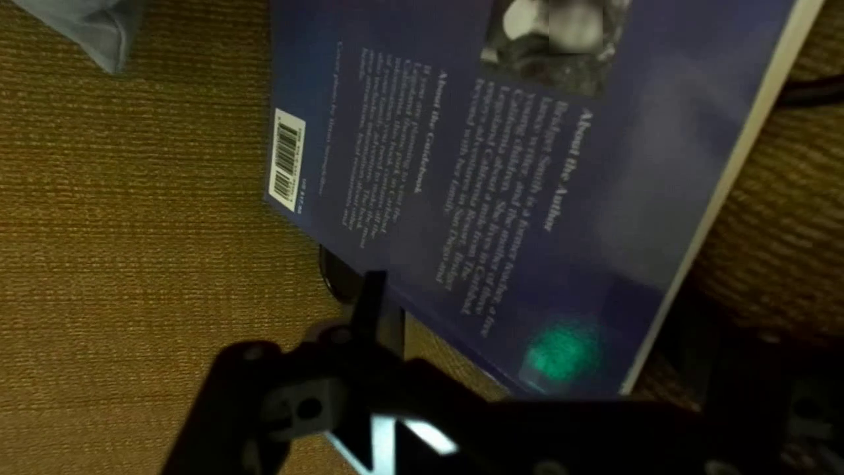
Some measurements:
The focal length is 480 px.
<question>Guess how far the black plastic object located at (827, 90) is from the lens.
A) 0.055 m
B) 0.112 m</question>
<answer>B)</answer>
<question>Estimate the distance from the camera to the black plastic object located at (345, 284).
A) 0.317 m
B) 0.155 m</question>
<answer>A)</answer>
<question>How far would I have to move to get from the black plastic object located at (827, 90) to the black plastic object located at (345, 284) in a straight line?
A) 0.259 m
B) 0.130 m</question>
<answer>A)</answer>
